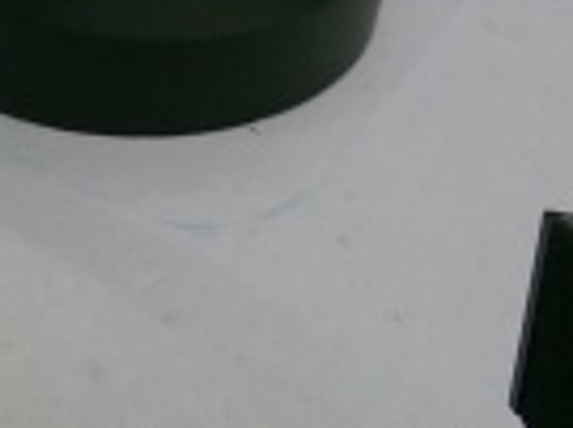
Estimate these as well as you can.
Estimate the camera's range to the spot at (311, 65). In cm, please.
About 24.8 centimeters.
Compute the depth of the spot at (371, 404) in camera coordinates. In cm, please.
About 18.6 centimeters.
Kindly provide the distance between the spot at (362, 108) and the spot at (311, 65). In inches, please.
About 0.8 inches.
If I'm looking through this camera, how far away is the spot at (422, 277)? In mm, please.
About 215 millimeters.
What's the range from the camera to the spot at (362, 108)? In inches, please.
About 10.2 inches.
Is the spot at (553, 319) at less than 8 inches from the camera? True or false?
True.
